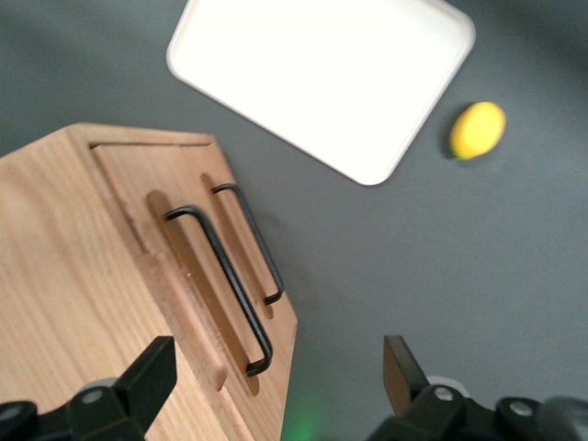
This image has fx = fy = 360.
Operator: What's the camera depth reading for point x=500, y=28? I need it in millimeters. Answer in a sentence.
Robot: It's about 490 millimetres away.
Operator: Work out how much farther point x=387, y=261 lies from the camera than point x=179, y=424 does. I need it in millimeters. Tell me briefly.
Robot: Something like 310 millimetres.
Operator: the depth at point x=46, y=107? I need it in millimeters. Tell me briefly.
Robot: Looks like 568 millimetres.
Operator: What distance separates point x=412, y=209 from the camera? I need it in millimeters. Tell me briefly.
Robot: Maybe 557 millimetres.
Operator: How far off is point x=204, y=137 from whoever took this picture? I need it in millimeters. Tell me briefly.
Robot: Estimated at 518 millimetres.
